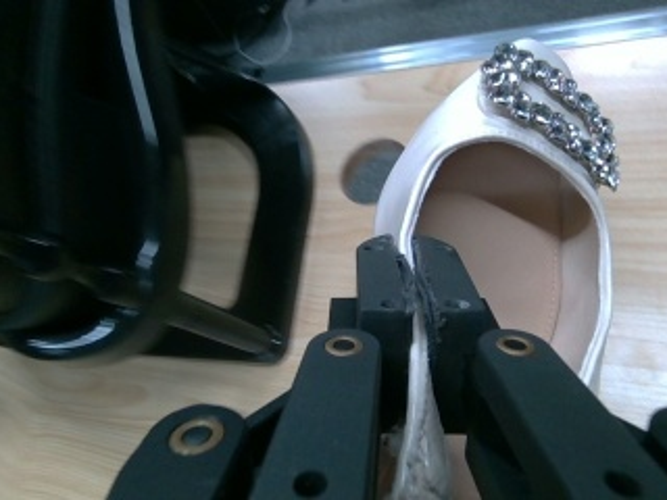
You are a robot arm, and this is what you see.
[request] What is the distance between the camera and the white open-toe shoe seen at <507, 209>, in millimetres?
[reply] 159 mm or so.
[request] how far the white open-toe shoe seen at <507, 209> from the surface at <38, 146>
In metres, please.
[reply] That's roughly 0.168 m.
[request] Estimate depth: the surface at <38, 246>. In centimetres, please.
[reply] Roughly 15.1 cm from the viewpoint.
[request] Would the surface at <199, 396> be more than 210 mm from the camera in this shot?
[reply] yes
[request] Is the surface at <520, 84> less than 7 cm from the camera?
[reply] no
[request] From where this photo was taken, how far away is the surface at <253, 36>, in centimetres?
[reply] Approximately 152.1 cm.
